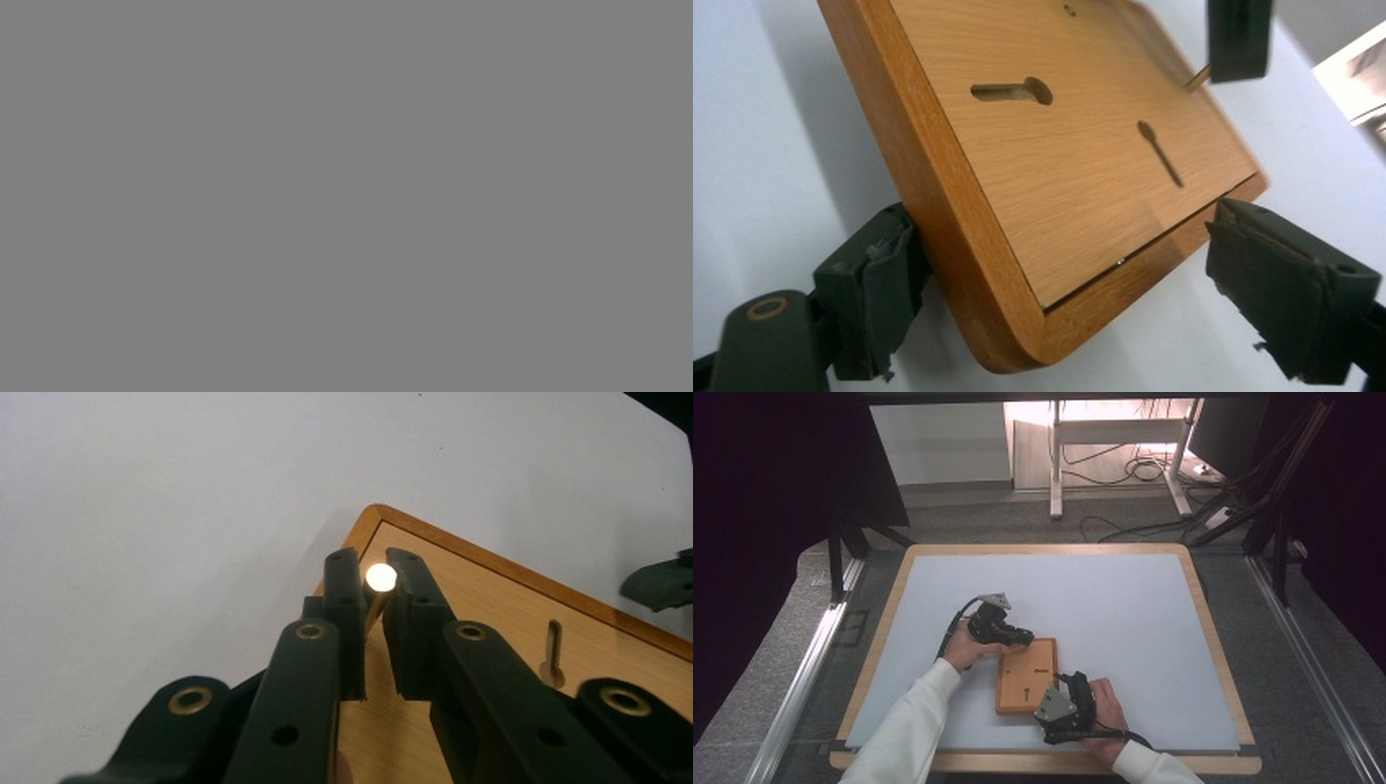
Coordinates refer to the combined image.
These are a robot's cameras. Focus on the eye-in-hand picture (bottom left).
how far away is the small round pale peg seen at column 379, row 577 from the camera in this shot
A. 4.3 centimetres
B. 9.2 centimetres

B

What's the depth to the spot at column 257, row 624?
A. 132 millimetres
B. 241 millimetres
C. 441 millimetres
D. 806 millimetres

A

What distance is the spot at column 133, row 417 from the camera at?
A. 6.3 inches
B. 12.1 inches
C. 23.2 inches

A

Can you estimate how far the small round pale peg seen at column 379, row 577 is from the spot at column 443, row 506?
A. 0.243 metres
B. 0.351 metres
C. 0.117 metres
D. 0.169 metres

C

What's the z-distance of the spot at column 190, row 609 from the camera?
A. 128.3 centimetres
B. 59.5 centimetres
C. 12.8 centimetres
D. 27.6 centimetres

C

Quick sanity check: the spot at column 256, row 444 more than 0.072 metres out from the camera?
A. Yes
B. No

A

